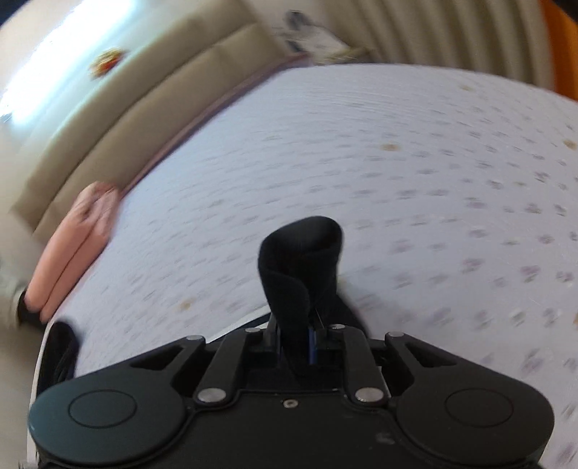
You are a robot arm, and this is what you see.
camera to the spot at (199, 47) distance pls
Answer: 103.7 centimeters
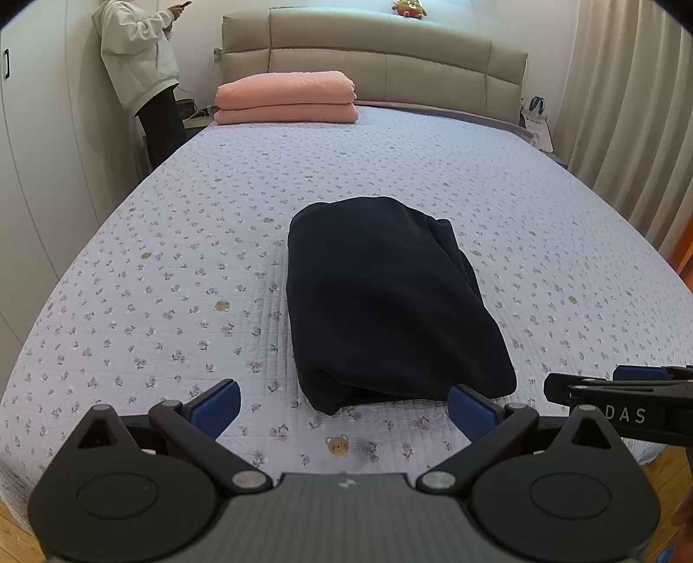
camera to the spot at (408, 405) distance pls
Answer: 35.1 centimeters
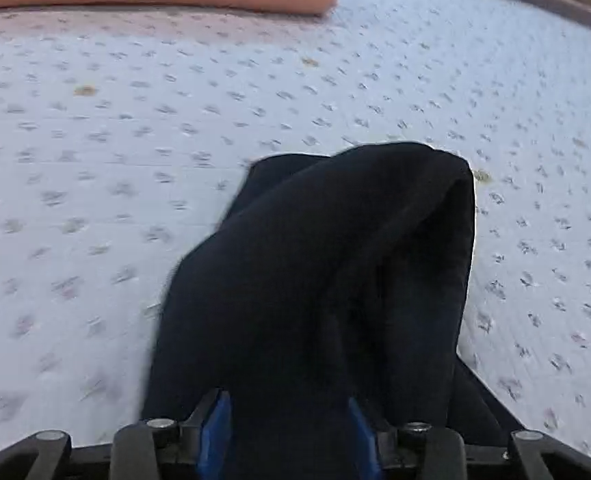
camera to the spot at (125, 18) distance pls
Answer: 58.2 centimeters
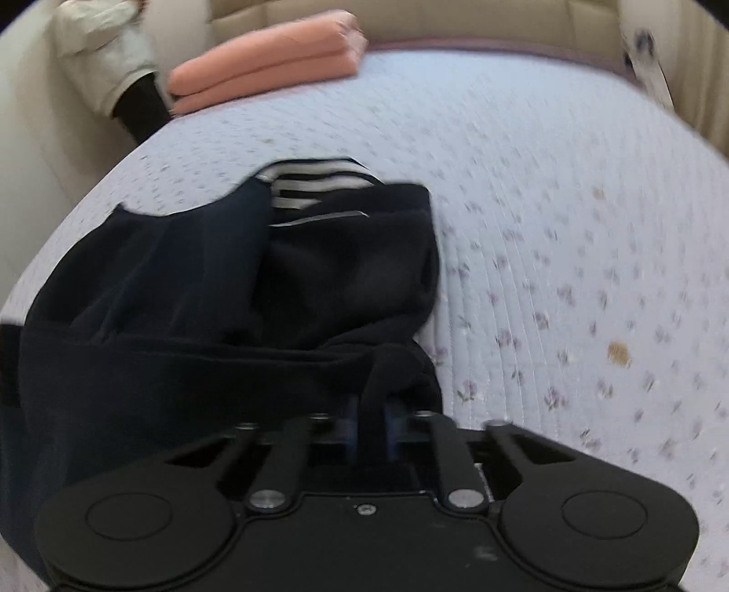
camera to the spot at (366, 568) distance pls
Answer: 4.0 centimeters
